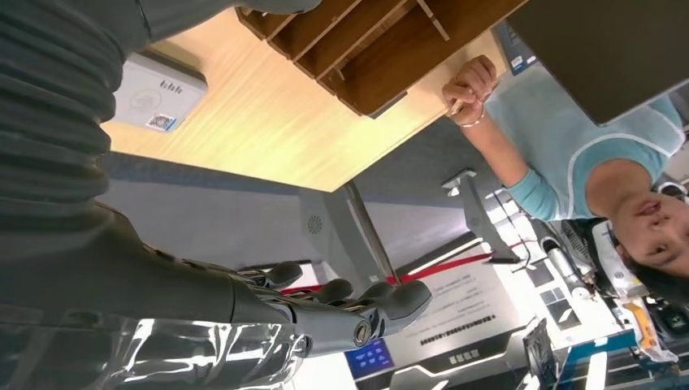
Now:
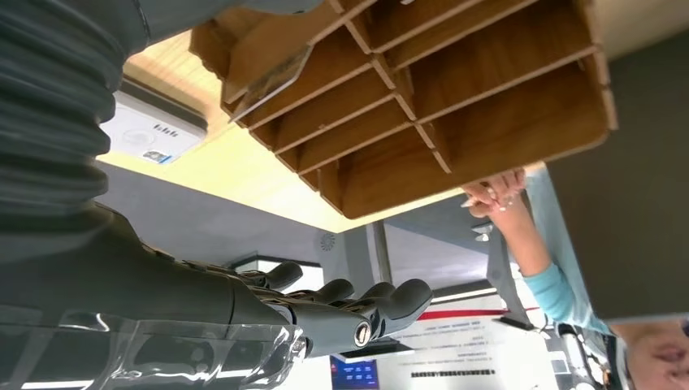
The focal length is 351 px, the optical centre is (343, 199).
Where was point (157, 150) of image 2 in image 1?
[163, 114]
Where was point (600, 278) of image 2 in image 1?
[591, 95]
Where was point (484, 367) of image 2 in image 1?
[485, 315]
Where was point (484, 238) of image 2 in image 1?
[455, 192]
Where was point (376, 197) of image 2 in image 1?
[388, 87]
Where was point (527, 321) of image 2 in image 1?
[513, 255]
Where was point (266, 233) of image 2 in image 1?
[248, 242]
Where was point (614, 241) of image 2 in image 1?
[594, 64]
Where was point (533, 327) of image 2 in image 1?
[520, 260]
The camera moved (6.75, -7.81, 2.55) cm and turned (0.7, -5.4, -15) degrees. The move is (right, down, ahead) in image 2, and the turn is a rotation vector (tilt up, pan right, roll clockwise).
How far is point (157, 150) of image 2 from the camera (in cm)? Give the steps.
Same point in image 1: (163, 114)
Lens distortion: small
Corrected for the turn = (163, 114) rotated by (-0.7, 5.4, 15) degrees = (229, 84)
Disparity in x = 229 - 157 = 72 px
Pixels from centre = 229 - 343 = -114 px
Depth = (focal length * move right - pixels from centre * move ahead) / disparity = (351 * 6.75 - (-114) * 2.55) / 72 = (2369.25 - (-290.7)) / 72 = 2659.95 / 72 = 36.9 cm
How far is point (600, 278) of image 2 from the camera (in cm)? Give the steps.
Same point in image 1: (591, 95)
Lens distortion: small
Corrected for the turn = (591, 95) rotated by (-0.7, 5.4, 15) degrees = (663, 169)
Disparity in y = 169 - 278 = -109 px
Pixels from centre = 169 - 199 = -30 px
Depth = (focal length * move down - pixels from centre * move ahead) / disparity = (351 * (-7.81) - (-30) * 2.55) / (-109) = (-2741.31 - (-76.5)) / (-109) = -2664.81 / (-109) = 24.4 cm
